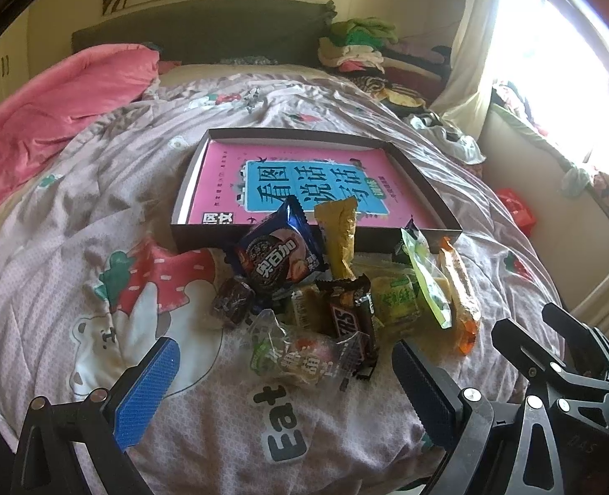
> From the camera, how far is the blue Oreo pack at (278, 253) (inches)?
7.3
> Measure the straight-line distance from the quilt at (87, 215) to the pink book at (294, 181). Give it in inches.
10.4
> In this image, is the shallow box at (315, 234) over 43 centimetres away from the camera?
No.
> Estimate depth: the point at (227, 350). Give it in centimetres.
16.3
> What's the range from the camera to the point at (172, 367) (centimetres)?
9.3
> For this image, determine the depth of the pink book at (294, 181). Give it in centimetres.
31.4
